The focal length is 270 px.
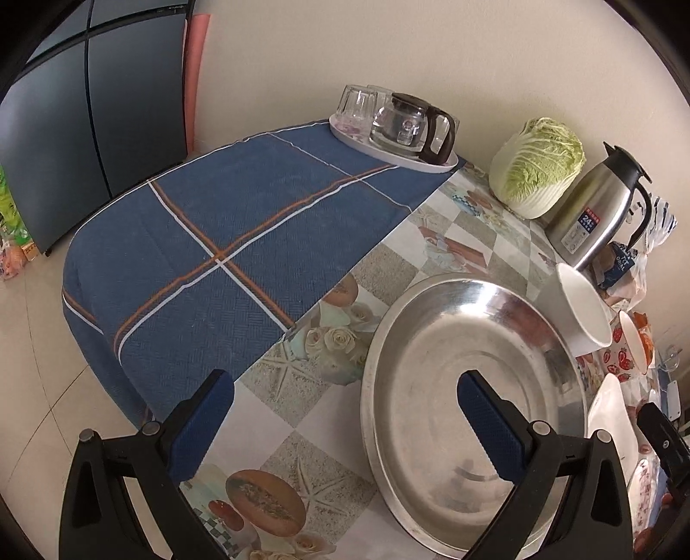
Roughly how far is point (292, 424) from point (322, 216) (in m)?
0.200

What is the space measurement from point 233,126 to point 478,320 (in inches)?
43.77

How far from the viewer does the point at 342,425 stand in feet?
0.496

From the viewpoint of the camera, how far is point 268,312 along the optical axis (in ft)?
0.614

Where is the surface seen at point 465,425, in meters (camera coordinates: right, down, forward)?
(0.090, 0.096, 0.165)

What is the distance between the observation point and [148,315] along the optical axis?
0.522 ft

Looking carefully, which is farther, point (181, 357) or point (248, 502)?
point (181, 357)

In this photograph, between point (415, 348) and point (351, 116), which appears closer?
point (415, 348)

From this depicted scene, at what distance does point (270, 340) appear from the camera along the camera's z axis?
17.5 cm

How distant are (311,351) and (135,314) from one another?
14.1 centimetres

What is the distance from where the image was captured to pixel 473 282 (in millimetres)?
210

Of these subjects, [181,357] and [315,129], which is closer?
[181,357]

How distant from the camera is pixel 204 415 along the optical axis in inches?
3.01

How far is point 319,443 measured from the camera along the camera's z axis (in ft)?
0.462

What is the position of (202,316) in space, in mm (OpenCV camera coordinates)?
(-102, 15, 172)

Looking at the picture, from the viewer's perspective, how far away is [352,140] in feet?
1.269

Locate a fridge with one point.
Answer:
(86,121)

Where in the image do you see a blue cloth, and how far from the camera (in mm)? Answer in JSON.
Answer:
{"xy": [233, 241], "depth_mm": 220}

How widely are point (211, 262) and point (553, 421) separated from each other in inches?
13.71
